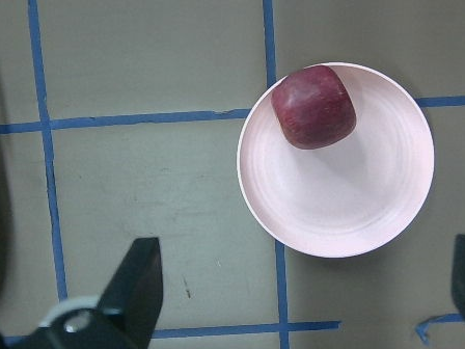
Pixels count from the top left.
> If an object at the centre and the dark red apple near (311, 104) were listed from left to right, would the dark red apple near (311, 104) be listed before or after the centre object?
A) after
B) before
A
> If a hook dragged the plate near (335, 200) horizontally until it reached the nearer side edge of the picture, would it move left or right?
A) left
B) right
B
